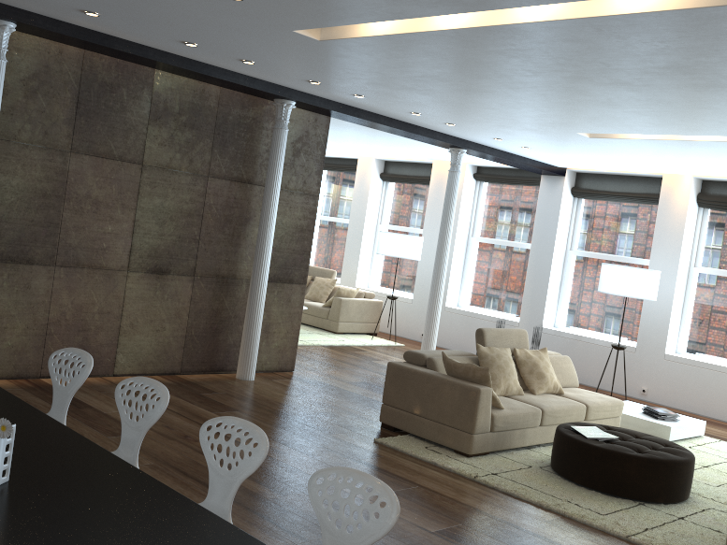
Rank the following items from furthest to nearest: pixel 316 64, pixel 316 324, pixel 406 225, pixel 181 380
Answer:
1. pixel 406 225
2. pixel 316 324
3. pixel 181 380
4. pixel 316 64

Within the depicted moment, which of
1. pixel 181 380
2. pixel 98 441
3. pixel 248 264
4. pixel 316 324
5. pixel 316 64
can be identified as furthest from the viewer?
pixel 316 324

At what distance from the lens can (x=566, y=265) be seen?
12416mm

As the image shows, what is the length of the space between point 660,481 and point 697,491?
2.65ft

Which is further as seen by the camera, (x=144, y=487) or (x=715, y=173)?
(x=715, y=173)

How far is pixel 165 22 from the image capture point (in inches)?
236

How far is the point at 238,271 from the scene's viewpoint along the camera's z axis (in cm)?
860

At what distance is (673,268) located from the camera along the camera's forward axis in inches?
433

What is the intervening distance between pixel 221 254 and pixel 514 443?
3424 mm

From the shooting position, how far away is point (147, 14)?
580 centimetres

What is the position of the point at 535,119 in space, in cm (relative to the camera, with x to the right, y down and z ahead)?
(166, -148, 804)

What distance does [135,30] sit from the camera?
6411 mm

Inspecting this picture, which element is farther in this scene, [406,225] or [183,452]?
[406,225]

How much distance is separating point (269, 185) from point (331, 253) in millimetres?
7432

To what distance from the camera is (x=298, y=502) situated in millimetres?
5076

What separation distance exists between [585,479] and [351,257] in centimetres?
904

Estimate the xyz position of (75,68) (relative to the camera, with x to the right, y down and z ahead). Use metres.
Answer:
(-2.48, -1.76, 7.01)

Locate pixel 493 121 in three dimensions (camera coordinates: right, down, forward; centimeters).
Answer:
(133, -155, 852)

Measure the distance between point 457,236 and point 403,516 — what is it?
341 inches

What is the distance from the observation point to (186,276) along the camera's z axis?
321 inches

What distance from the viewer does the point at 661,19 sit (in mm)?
4318

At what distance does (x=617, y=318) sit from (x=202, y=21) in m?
8.03

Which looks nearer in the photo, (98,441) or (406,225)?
(98,441)
